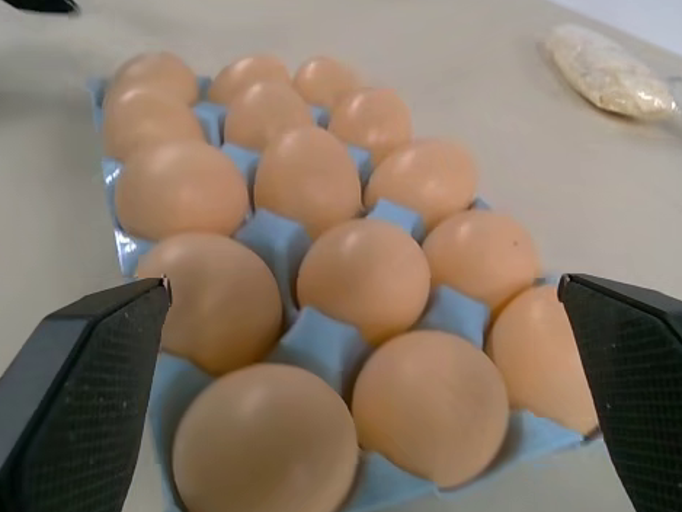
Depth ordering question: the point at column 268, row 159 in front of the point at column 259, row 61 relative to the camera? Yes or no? yes
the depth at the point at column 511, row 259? 19.5 cm
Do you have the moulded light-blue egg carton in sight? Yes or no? yes
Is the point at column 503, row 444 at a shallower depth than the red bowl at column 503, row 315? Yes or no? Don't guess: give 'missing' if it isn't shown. missing
